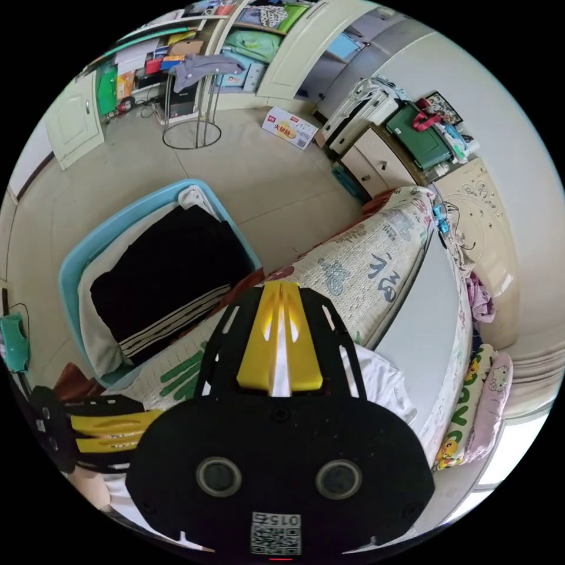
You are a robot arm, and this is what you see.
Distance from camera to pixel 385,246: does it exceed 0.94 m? no
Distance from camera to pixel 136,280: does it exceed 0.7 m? no
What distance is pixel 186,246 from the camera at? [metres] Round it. ~0.39 m
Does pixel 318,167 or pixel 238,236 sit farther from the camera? pixel 318,167
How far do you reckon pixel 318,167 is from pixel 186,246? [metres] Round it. ~1.53 m
